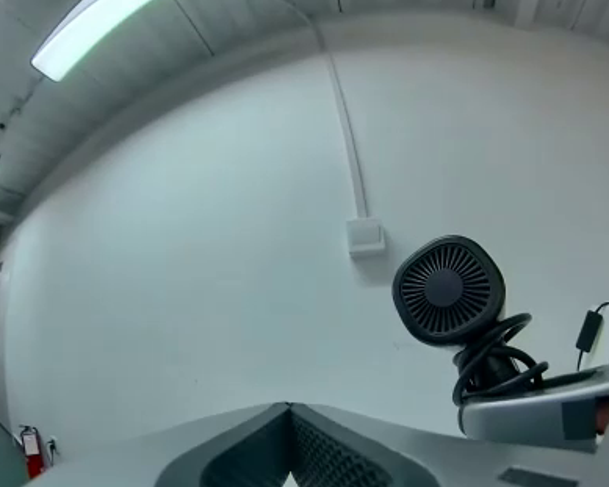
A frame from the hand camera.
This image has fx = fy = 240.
Question: Is pixel (x=404, y=188) less than 30 cm from the camera? Yes or no?
Answer: No.

Question: Is pixel (x=259, y=279) less than 29 cm from the camera? Yes or no?
Answer: No.

Question: Is pixel (x=343, y=458) less than 11 cm from the camera? Yes or no?
Answer: Yes.

Question: Is pixel (x=324, y=193) less than 200 cm from the camera? Yes or no?
Answer: Yes.

Question: Is pixel (x=93, y=251) less than 60 cm from the camera? Yes or no?
Answer: No.

Question: Is pixel (x=457, y=205) less than 100 cm from the camera? Yes or no?
Answer: Yes.

Question: the depth at pixel (x=271, y=249)?
Answer: Maybe 62.7 cm.

